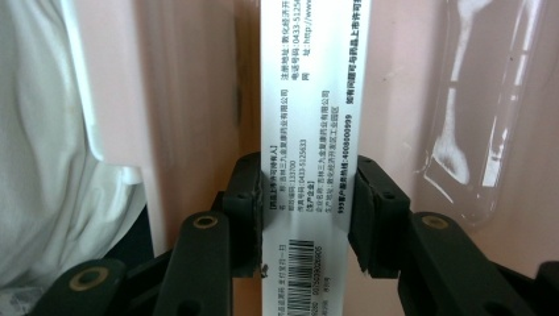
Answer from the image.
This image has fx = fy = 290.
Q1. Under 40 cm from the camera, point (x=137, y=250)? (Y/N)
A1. Y

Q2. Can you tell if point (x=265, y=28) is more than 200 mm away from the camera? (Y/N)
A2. N

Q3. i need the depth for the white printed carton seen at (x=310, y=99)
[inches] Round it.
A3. Roughly 3 in.

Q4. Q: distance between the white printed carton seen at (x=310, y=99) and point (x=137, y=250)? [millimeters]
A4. It's about 280 mm.

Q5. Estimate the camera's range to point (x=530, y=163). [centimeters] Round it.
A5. About 17 cm from the camera.

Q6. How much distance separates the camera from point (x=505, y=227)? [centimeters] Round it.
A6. Maybe 18 cm.

